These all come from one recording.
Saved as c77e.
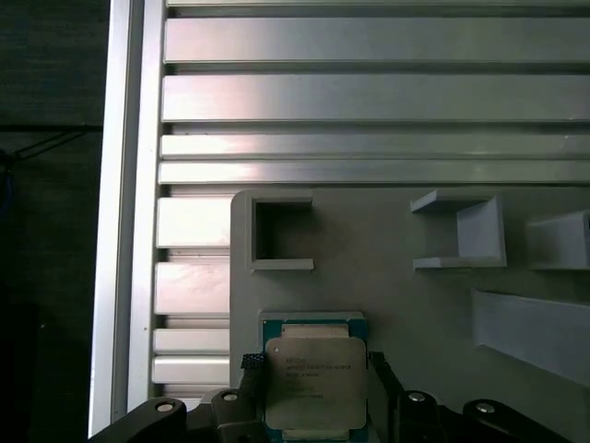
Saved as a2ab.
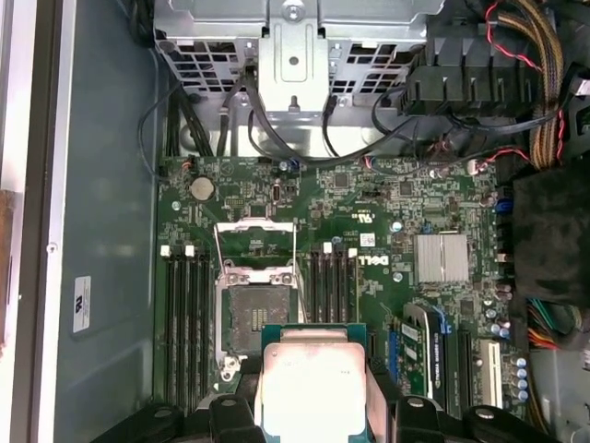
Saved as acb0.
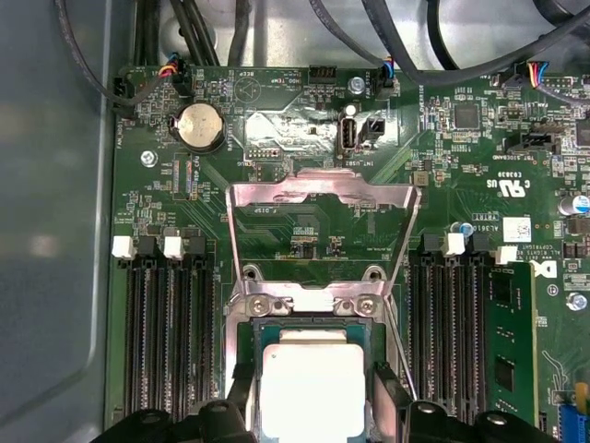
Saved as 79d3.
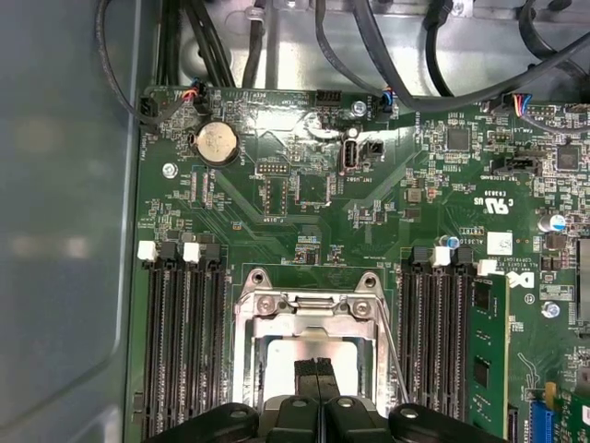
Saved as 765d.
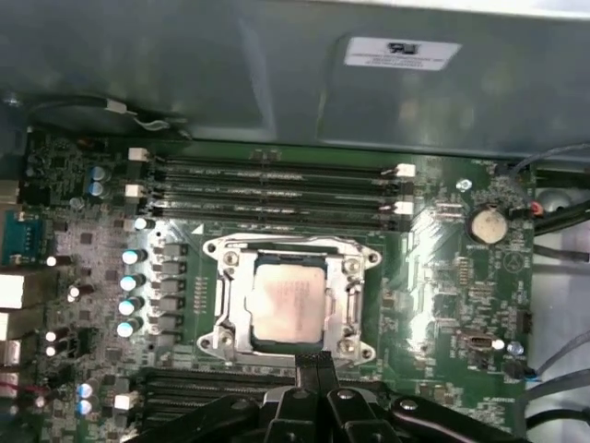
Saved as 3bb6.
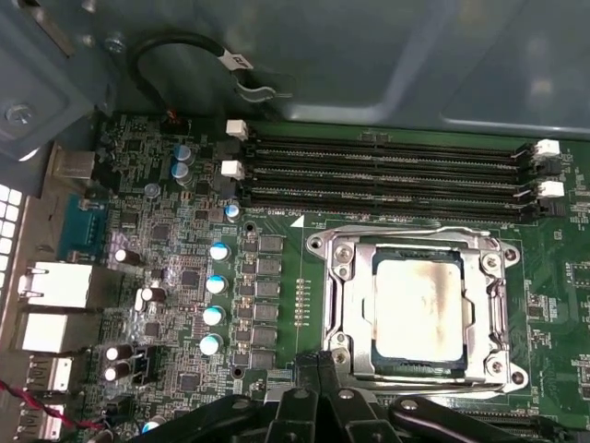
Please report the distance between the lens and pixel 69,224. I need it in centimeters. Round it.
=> 16
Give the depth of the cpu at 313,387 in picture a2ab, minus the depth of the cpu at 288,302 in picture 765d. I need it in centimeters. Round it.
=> -6
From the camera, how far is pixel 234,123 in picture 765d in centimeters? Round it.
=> 19
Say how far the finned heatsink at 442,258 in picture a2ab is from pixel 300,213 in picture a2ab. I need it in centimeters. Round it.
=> 13
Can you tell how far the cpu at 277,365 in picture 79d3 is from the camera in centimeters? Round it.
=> 17
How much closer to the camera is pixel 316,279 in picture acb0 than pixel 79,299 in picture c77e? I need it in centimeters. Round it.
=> 89
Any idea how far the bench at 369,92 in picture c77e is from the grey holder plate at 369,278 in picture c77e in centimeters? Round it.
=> 12
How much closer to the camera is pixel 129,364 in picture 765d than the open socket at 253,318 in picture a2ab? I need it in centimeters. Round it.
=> 10
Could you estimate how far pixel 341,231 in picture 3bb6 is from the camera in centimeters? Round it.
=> 17
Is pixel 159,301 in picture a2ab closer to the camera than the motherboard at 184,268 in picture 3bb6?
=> No.
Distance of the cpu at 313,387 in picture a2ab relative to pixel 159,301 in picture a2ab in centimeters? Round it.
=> 21
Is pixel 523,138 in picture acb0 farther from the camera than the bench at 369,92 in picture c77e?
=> No.
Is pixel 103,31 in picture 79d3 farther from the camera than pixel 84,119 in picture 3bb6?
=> No.
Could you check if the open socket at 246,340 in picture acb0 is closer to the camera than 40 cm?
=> Yes.
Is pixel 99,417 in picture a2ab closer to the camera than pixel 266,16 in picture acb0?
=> No.
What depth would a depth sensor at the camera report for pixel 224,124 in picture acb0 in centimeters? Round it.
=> 16
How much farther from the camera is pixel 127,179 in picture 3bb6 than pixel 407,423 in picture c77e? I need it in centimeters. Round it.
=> 8
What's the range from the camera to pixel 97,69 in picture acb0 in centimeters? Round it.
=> 15
